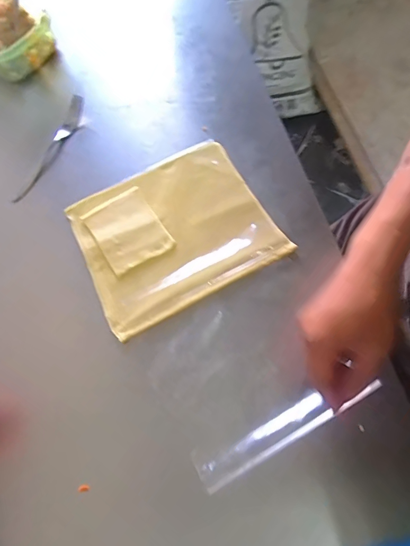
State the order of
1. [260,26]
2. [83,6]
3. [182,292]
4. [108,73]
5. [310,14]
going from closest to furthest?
[182,292] < [83,6] < [108,73] < [260,26] < [310,14]

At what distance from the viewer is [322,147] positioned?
5.224 feet

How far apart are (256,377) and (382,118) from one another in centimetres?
123.3

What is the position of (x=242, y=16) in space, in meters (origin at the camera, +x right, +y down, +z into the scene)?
(0.129, -0.873, 1.358)

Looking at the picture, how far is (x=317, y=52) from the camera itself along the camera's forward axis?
5.097 feet

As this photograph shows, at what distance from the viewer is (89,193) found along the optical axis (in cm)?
55.9

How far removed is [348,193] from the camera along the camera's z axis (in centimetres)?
158.5

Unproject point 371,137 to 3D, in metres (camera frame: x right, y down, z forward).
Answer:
(0.575, -0.468, 1.381)

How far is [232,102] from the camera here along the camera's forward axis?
591 millimetres

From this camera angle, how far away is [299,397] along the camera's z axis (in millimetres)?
442

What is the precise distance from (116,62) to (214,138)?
0.37 metres

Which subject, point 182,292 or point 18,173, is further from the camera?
point 18,173

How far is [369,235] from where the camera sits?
34.8cm

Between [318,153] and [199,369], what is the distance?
1366 millimetres

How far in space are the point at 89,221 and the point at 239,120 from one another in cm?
26.0

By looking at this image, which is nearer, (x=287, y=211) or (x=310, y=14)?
(x=287, y=211)

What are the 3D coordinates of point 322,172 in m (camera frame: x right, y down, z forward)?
(0.472, -0.406, 1.606)

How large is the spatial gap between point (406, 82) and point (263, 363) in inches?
58.05

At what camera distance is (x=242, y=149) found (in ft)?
1.85

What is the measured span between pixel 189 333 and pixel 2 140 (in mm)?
434

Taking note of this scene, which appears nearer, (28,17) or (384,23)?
(28,17)

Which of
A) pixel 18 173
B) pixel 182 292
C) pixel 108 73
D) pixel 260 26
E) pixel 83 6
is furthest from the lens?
pixel 260 26

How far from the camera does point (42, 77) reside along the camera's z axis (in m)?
0.64
